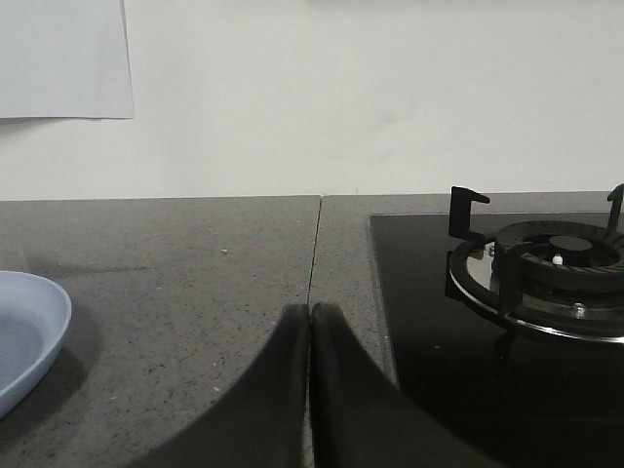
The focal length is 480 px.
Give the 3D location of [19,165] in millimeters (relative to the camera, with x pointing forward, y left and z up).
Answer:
(674, 410, 76)

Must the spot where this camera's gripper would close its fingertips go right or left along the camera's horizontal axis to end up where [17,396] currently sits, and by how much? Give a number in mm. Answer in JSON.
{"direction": "left", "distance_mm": 160}

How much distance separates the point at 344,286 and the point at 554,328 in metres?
0.162

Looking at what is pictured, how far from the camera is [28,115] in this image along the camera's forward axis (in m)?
0.639

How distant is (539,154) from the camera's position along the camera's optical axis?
653 millimetres

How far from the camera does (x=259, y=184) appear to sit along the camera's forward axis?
2.220ft

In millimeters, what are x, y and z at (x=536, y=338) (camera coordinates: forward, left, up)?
(319, -146, -78)

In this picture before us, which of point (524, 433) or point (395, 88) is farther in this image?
point (395, 88)

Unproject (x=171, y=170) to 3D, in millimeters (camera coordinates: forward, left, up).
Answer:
(672, 199, 69)

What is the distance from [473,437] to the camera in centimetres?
24.4

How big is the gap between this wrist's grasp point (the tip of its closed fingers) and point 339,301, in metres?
0.272

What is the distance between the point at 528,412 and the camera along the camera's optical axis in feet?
0.848

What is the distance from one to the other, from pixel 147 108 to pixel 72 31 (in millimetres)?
124

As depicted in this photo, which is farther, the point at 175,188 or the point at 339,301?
the point at 175,188

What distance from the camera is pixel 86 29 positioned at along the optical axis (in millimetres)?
602

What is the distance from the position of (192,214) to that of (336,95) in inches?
9.54

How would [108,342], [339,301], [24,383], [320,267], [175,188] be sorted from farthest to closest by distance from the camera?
1. [175,188]
2. [320,267]
3. [339,301]
4. [108,342]
5. [24,383]

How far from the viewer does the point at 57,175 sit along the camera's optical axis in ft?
2.225

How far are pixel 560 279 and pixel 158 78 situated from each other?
1.715ft

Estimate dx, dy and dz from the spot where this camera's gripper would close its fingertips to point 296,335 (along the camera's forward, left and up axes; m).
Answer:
(-0.023, 0.004, 0.007)

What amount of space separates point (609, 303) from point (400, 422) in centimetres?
33.0

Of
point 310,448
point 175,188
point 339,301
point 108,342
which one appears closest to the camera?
point 310,448

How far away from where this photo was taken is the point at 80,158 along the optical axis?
2.193 feet

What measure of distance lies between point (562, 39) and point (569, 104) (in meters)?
0.083

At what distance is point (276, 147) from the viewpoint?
65.8cm

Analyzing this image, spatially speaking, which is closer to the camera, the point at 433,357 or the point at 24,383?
the point at 24,383

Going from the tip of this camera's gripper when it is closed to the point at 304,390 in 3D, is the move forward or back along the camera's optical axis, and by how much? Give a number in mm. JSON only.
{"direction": "back", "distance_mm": 37}
